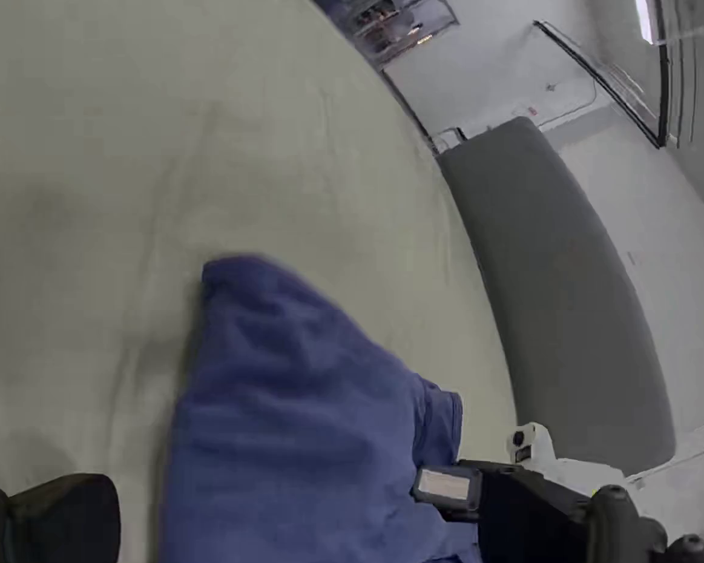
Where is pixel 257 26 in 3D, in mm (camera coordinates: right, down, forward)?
(-110, -348, 373)

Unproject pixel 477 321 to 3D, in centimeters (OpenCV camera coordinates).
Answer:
(30.2, 8.9, 79.2)

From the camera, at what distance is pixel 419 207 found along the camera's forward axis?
0.668 m

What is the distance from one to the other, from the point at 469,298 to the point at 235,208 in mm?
695

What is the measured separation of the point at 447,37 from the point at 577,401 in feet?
24.839

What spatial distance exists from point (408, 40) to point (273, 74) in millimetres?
7630

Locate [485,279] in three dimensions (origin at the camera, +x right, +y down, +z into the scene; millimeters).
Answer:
(487, -11, 1206)

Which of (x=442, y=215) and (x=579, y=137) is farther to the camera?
(x=579, y=137)

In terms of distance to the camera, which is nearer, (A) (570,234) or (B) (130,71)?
(B) (130,71)

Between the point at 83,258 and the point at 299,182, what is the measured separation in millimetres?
195

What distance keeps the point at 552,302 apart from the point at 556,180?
504 millimetres

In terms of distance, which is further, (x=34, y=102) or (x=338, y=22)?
(x=338, y=22)

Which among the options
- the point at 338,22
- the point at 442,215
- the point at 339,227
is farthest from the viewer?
the point at 338,22

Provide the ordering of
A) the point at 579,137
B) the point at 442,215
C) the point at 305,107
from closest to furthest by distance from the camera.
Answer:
1. the point at 305,107
2. the point at 442,215
3. the point at 579,137

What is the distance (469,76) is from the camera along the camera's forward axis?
6763 millimetres

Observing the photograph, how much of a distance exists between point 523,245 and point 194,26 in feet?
3.970

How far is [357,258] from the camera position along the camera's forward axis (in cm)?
31.8

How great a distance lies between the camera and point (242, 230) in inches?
7.76

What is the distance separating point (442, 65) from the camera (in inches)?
257.03

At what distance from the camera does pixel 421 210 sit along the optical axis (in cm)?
66.9

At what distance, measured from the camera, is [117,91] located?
148 mm

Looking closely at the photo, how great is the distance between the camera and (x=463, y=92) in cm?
712.9

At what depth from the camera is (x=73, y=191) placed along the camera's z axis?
11.3 cm
